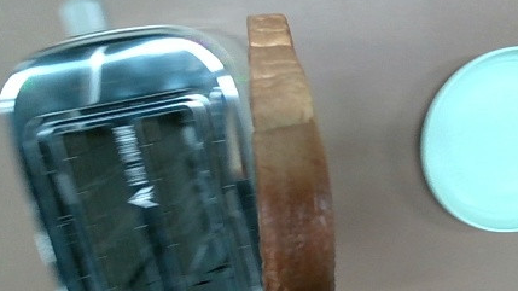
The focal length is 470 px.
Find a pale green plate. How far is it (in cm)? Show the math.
Pixel: (514, 137)
Edge pixels: (514, 47), (514, 231)
Size in the image = 231 − 47 = 184 px
Actual size ≈ 19.9 cm
Distance from the camera = focal length × actual size / size in the image = 470 × 19.9 / 184 = 50.8 cm
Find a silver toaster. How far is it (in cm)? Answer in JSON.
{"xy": [131, 207], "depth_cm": 31.6}
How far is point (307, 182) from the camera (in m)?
0.117
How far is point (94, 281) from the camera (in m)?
0.322
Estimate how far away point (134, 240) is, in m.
0.323
